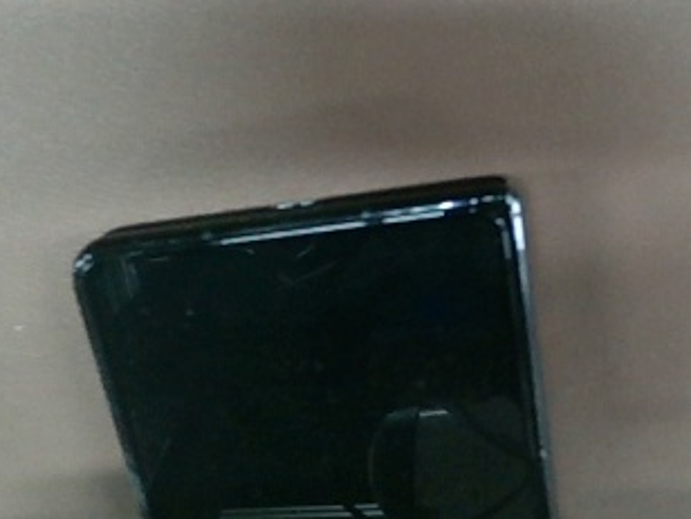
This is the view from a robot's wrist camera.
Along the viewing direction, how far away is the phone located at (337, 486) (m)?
0.150m
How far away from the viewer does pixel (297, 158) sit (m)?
0.142m
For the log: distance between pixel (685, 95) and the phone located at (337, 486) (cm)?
8.6cm
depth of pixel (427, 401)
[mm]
143mm
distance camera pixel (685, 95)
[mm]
130mm
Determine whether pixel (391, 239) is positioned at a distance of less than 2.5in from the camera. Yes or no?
no
